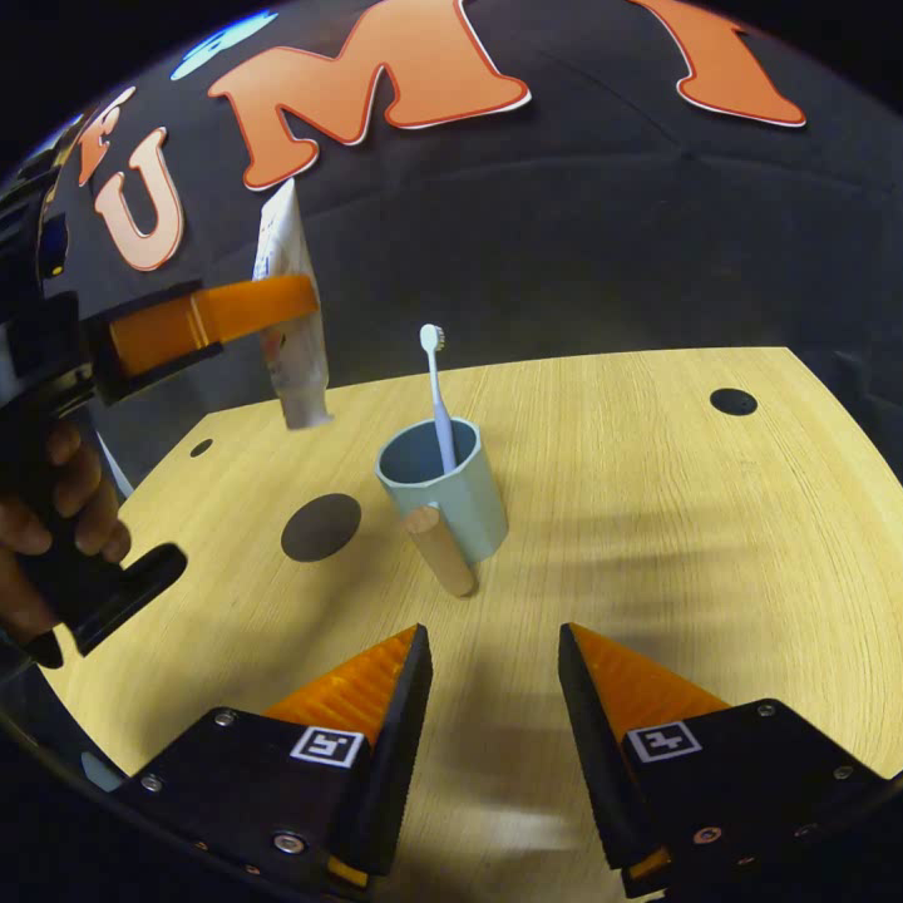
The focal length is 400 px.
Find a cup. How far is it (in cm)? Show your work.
Position in the image: (460, 491)
Edges: (400, 516), (491, 471)
Size in the image = √((491 − 400)² + (516 − 471)²) = 102 px
Actual size ≈ 6.8 cm
Distance from the camera = focal length × actual size ÷ size in the image = 400 × 6.8 ÷ 102 = 26.7 cm
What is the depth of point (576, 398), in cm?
42.8
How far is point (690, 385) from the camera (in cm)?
39.2
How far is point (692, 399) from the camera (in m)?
0.374
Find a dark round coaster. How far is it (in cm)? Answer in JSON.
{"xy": [321, 528], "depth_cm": 36.2}
